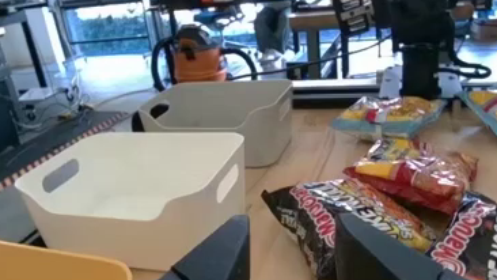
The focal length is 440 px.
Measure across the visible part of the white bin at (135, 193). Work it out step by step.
Physical size: about 20.4 cm
Edges: (25, 201), (243, 201)
Size in the image = 243 - 25 = 218 px
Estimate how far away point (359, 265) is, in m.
0.086
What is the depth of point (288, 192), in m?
0.406
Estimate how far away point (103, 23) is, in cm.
434.5
